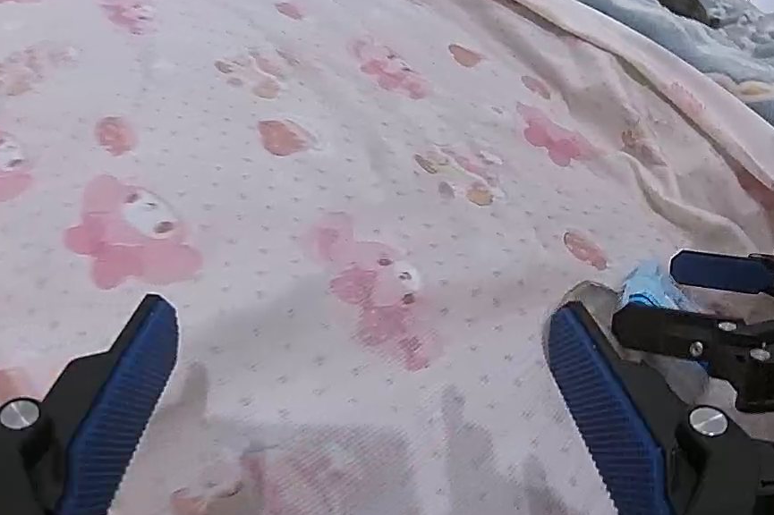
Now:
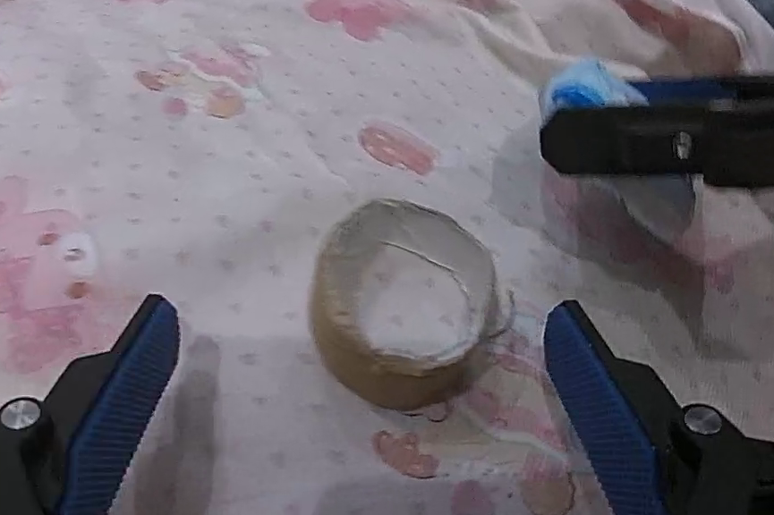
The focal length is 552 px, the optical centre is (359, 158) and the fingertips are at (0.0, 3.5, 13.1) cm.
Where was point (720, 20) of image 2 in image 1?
out of view
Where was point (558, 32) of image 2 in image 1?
[690, 186]
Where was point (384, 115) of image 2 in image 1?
[578, 226]
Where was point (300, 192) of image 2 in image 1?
[537, 265]
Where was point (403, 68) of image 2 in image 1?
[588, 194]
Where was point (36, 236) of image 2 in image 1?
[375, 258]
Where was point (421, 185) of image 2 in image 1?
[602, 277]
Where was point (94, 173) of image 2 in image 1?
[401, 224]
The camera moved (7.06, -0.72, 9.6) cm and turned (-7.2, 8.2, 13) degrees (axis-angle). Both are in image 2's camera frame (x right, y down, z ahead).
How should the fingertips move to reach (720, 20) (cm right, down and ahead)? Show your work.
Match in image 1: out of view, so can't triangulate
Depth ≈ 22.0 cm
Right of the camera ≈ 17.6 cm
Down from the camera ≈ -6.7 cm
Offset = (right, down, depth) − fingertips = (17.6, -6.7, 22.0) − (0.0, 3.5, 13.1) = (17.6, -10.2, 8.9) cm
Would closing now pinch that exact spot? no
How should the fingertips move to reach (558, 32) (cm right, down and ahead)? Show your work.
Match in image 1: (690, 186)
Lens distortion: too large to triangulate
Depth ≈ 25.7 cm
Right of the camera ≈ 9.9 cm
Down from the camera ≈ -6.3 cm
Offset = (right, down, depth) − fingertips = (9.9, -6.3, 25.7) − (0.0, 3.5, 13.1) = (9.9, -9.8, 12.6) cm
Would closing now pinch that exact spot? no
